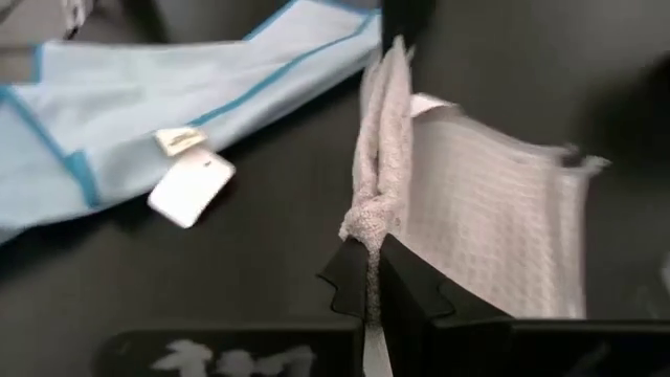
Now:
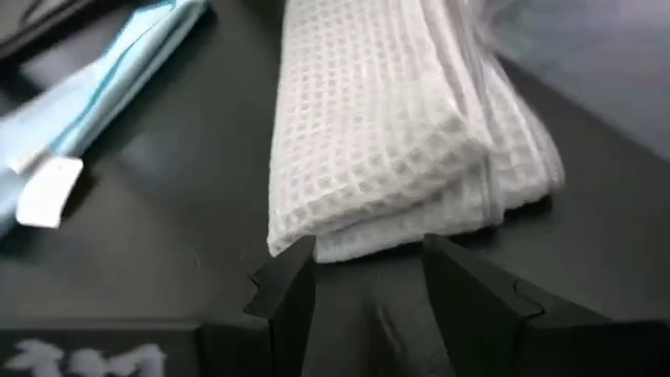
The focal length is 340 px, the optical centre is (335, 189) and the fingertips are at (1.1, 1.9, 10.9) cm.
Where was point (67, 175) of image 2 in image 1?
[215, 176]
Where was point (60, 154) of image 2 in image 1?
[212, 149]
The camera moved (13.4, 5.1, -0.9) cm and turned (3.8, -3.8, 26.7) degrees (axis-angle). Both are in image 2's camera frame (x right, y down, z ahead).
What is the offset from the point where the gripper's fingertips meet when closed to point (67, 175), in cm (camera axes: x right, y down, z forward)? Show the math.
Same point in image 1: (215, 176)
Lens distortion: small
Without the rotation = (215, 176) rotated by (-3.8, 3.8, -26.7) degrees = (250, 247)
Shift in x = 250 − 67 = 183 px
Pixels from centre = 250 − 335 = -85 px
Depth = (focal length × move right − pixels from centre × move ahead) / shift = (340 × 13.4 − (-85) × (-0.9)) / 183 = (4556 − 76.5) / 183 = 4479.5 / 183 = 24.5 cm
Right of the camera ≈ -19.6 cm
Down from the camera ≈ -1.0 cm
From the fingertips = (right, down, depth) − fingertips = (-19.6, -1.0, 24.5) − (1.1, 1.9, 10.9) = (-20.7, -2.9, 13.6) cm
Would the fingertips close on that exact spot? no
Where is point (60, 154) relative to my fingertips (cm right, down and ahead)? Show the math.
Same point in image 1: (212, 149)
Lens distortion: small
Without the rotation = (212, 149) rotated by (-3.8, 3.8, -26.7) degrees = (237, 225)
Shift in x = 237 − 60 = 177 px
Pixels from centre = 237 − 335 = -98 px
Depth = (focal length × move right − pixels from centre × move ahead) / shift = (340 × 13.4 − (-98) × (-0.9)) / 177 = (4556 − 88.2) / 177 = 4467.8 / 177 = 25.2 cm
Right of the camera ≈ -20.7 cm
Down from the camera ≈ -2.6 cm
From the fingertips = (right, down, depth) − fingertips = (-20.7, -2.6, 25.2) − (1.1, 1.9, 10.9) = (-21.8, -4.5, 14.3) cm
Would the fingertips close on that exact spot? no
